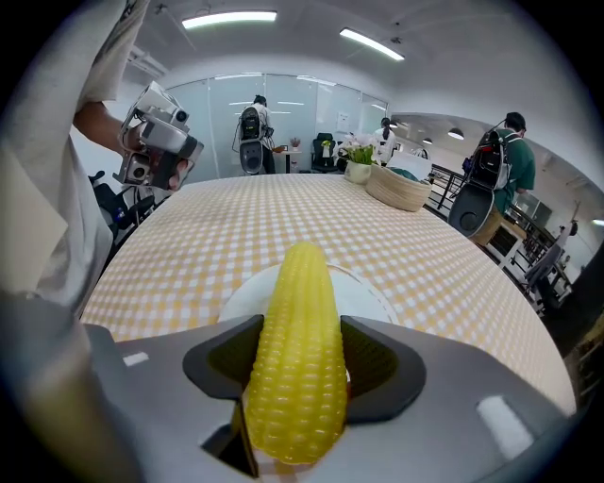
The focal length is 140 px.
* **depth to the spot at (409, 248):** 206 millimetres
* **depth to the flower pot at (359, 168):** 479 millimetres
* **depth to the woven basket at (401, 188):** 301 millimetres
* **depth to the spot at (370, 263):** 176 millimetres
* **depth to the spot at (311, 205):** 310 millimetres
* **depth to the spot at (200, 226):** 226 millimetres
